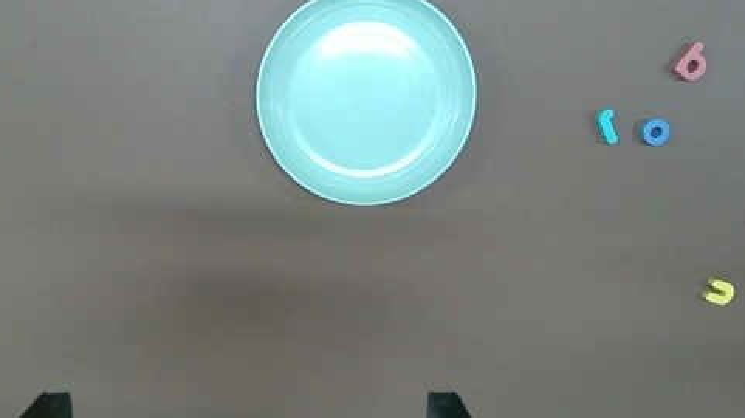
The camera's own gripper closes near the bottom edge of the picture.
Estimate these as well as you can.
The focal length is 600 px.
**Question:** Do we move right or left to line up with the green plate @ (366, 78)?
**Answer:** right

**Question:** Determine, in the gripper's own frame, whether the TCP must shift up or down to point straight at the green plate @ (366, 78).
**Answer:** up

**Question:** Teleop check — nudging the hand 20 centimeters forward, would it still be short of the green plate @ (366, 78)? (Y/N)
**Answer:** Y

